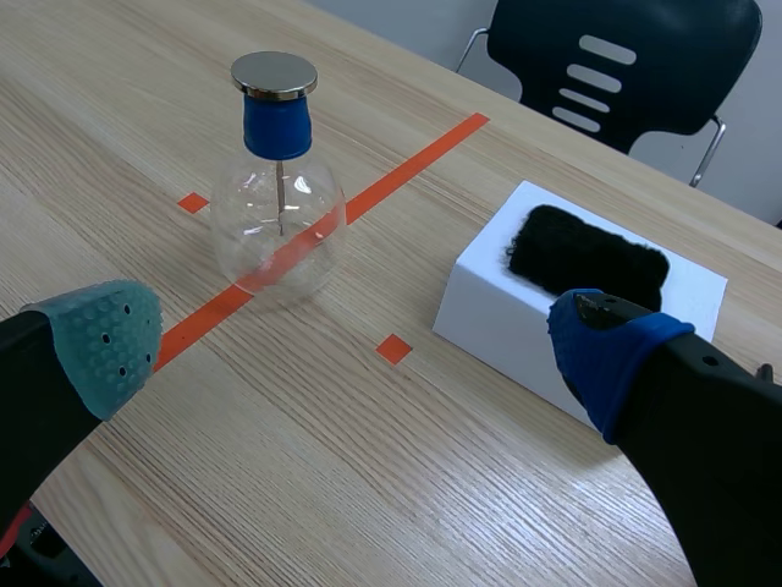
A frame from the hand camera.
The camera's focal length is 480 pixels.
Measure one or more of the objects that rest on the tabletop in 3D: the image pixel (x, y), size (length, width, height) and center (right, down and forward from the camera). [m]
1. clear glass jar: [277, 212]; [0.080, 0.065, 0.154]; [-0.074, -0.059, 0.309] m

